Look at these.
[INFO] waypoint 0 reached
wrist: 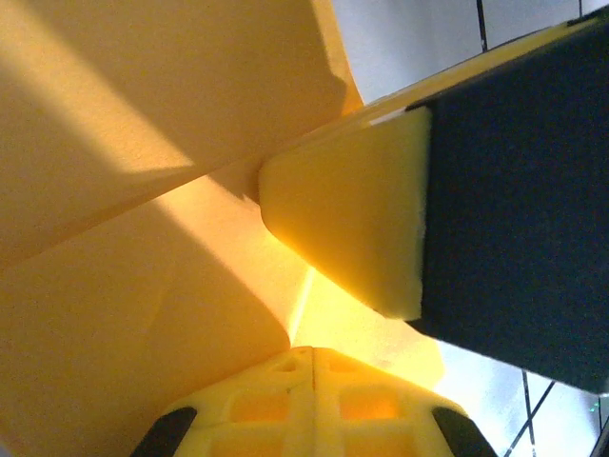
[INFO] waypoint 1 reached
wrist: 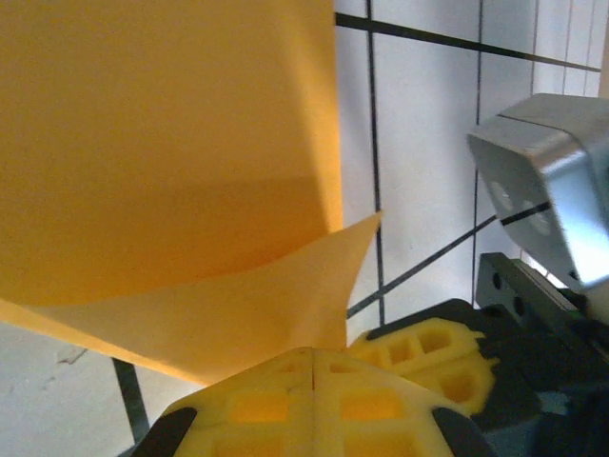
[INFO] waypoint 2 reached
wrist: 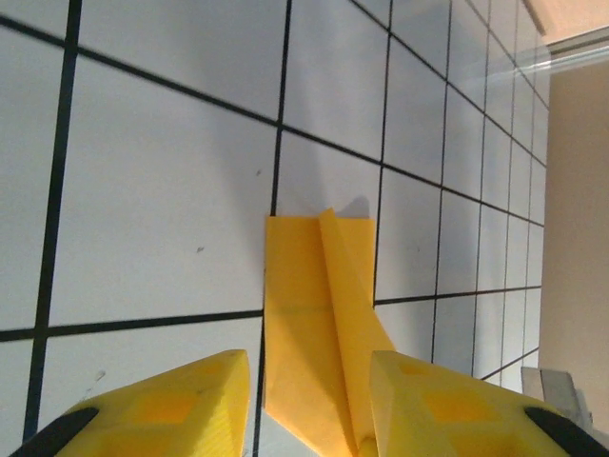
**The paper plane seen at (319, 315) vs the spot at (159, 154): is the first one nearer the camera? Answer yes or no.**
no

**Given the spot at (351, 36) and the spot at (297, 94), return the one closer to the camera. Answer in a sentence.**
Looking at the spot at (351, 36) and the spot at (297, 94), what sits nearer the lens is the spot at (297, 94).

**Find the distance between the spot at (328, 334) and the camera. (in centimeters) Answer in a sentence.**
From where the picture was taken, the spot at (328, 334) is about 23.2 centimeters away.

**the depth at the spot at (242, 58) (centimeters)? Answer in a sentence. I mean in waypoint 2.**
The estimated depth of the spot at (242, 58) from the camera is 18.4 centimeters.

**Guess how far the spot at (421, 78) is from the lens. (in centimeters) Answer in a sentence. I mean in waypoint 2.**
The range from the camera to the spot at (421, 78) is 31.3 centimeters.

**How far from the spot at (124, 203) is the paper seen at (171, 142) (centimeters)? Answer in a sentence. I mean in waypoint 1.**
In the real scene, the paper seen at (171, 142) and the spot at (124, 203) are separated by 1.7 centimeters, point to point.

